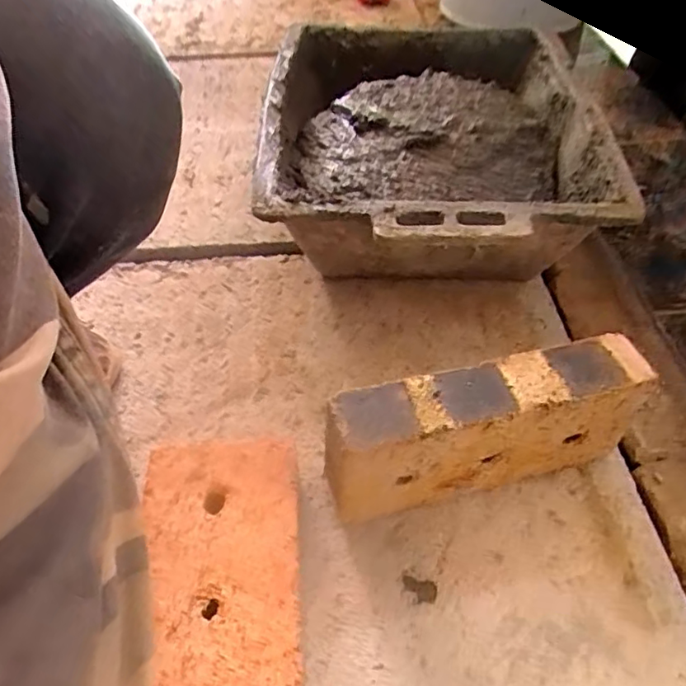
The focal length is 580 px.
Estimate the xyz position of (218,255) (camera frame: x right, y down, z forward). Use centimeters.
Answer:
(-14.4, -10.2, 67.4)

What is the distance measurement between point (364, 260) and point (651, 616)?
1.274ft

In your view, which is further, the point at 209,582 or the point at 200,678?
the point at 209,582

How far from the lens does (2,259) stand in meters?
0.160

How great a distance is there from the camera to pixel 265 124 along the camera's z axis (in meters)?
0.602

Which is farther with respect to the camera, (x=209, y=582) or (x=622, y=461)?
(x=622, y=461)

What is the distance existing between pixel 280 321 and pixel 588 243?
0.367 m

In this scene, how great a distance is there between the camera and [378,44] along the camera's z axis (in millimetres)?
735

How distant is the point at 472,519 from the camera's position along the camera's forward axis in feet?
1.499

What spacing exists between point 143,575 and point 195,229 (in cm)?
52.4

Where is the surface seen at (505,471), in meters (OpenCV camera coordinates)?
(0.128, 0.100, 0.454)

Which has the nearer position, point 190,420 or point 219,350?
point 190,420

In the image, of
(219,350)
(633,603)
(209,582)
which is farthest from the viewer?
(219,350)

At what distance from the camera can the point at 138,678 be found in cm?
22.9

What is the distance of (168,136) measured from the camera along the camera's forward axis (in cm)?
26.0

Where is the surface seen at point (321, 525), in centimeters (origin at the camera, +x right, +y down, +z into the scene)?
(-1.7, 14.3, 45.4)

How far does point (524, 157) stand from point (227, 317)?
1.165 feet

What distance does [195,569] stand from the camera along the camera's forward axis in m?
0.379

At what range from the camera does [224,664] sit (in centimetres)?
34.4

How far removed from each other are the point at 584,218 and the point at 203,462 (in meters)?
0.386

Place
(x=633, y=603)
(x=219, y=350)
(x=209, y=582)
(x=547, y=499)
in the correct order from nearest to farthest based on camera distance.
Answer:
(x=209, y=582) → (x=633, y=603) → (x=547, y=499) → (x=219, y=350)

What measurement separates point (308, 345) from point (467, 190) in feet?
0.766

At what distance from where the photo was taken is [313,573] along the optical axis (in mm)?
431
